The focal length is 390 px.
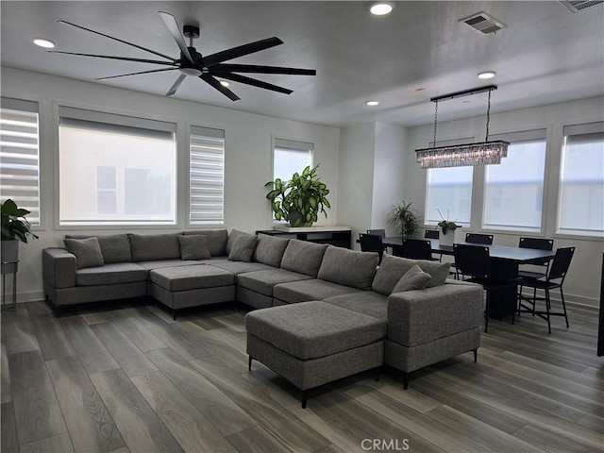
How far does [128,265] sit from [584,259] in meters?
6.05

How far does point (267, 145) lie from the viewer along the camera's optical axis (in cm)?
685

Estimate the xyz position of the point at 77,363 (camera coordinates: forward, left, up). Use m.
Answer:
(3.14, 1.79, -1.10)

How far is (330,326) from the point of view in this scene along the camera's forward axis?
108 inches

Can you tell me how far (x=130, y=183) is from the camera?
563 cm

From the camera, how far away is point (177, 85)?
4.02 m

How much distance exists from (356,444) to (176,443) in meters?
0.99

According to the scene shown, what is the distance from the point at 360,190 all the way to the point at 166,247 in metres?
3.64

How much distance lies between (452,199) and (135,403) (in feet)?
19.6

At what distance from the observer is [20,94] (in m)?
4.69

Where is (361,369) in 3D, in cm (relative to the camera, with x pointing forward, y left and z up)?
(282, -43, -102)

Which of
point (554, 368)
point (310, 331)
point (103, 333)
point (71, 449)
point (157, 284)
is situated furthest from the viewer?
point (157, 284)

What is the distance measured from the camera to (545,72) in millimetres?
4270

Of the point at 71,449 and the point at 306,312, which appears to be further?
the point at 306,312

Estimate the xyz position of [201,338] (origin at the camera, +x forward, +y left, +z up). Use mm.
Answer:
(3812, 972, -1082)

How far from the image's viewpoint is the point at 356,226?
294 inches

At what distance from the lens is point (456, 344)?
3178 millimetres

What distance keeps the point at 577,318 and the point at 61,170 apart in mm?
6665

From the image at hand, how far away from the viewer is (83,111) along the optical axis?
513 cm

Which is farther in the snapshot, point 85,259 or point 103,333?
point 85,259

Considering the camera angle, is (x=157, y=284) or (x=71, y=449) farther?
(x=157, y=284)

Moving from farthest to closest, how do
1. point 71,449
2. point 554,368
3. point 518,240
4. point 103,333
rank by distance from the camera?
1. point 518,240
2. point 103,333
3. point 554,368
4. point 71,449

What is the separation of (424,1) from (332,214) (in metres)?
5.27
